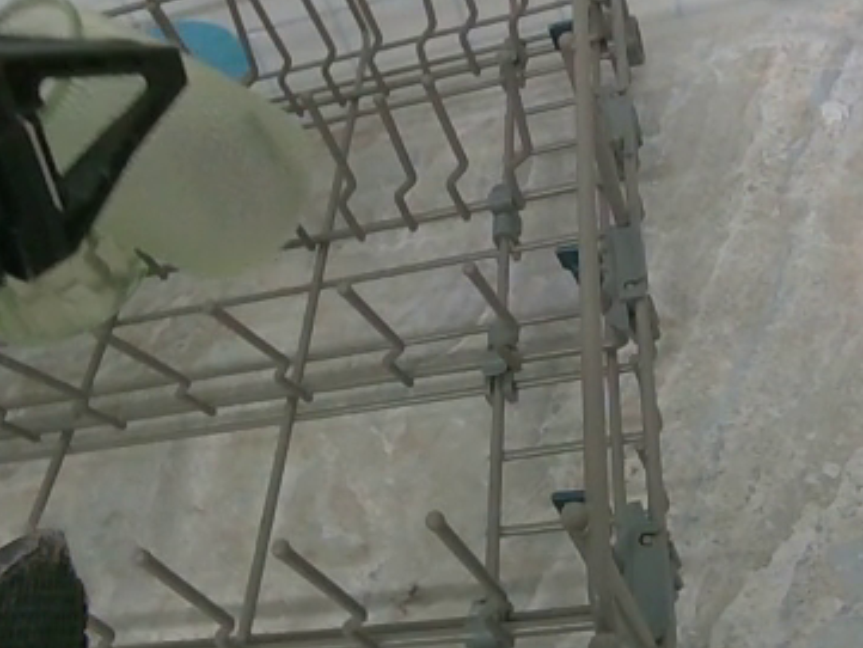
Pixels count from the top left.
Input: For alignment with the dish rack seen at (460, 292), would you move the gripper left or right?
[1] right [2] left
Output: 2
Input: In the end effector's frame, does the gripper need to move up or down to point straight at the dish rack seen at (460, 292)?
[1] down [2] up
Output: 1
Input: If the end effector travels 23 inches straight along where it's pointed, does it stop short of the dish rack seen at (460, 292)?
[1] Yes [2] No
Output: 2
